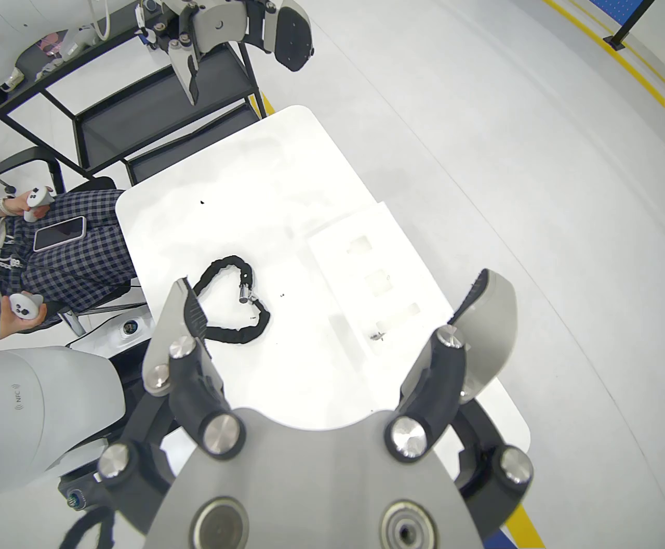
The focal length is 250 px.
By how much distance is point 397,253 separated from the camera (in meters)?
0.543

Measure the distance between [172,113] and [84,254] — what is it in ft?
2.325

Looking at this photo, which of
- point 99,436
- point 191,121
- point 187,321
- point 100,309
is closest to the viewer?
point 187,321

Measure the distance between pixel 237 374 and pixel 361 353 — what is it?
0.271 metres

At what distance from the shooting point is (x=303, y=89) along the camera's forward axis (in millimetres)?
1564

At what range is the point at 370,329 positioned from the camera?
50.6cm

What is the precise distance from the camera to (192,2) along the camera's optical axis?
197mm

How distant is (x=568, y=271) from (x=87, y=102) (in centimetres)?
321.4

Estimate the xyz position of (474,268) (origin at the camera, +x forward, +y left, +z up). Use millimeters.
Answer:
(1189, -742, -14)

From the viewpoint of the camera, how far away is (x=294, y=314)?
0.551m

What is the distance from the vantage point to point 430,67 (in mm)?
1589

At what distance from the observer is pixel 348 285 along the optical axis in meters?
0.529

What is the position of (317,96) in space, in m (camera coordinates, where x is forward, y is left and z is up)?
(1.543, 0.045, 1.086)

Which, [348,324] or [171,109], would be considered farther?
[171,109]

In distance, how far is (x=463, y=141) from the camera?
55.33 inches

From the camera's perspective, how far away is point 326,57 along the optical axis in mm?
1647

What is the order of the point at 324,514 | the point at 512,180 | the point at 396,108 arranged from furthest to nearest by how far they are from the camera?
the point at 396,108, the point at 512,180, the point at 324,514

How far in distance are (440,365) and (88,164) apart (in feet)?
4.604

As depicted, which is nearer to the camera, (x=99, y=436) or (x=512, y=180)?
(x=99, y=436)

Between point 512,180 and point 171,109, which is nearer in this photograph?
point 171,109

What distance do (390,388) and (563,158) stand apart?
1.785m

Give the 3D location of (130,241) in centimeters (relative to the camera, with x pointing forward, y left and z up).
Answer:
(61.0, 49.2, 6.2)

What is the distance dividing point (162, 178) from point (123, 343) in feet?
1.860
